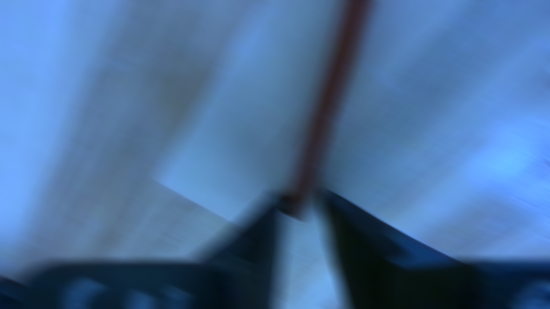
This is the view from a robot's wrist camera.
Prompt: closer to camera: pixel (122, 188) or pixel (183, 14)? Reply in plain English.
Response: Pixel (183, 14) is nearer the lens.

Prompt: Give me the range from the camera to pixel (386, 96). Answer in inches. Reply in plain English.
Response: 3.3 inches or so.

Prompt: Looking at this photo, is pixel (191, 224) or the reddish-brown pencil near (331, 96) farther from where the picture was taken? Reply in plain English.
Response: It would be pixel (191, 224).

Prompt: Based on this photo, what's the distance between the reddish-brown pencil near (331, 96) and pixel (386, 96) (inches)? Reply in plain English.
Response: About 0.7 inches, straight-line.

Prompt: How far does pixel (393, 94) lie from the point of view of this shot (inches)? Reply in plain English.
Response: Around 3.3 inches.

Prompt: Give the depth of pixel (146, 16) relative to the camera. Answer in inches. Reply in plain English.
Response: Around 3.0 inches.

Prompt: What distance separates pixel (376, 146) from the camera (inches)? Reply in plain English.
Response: Pixel (376, 146) sits about 3.6 inches away.

